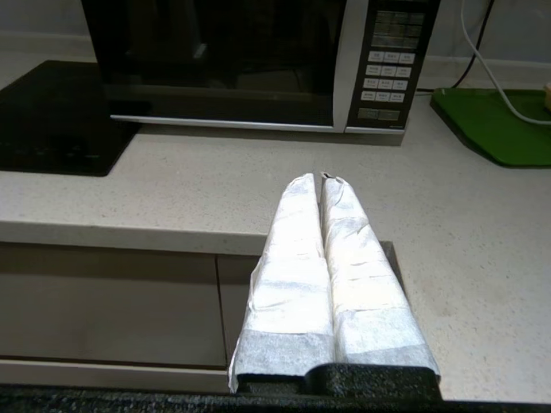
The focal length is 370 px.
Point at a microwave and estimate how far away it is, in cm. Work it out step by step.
Pixel: (257, 63)
Opposite edges: (99, 66), (421, 66)
Span in the image = 421 − 99 = 322 px
True span ≈ 47.6 cm
Distance from the camera = focal length × true span ÷ span in the image = 370 × 47.6 ÷ 322 = 54.7 cm
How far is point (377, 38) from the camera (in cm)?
51.3
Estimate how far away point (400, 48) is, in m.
0.52
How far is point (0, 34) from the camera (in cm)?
88.8
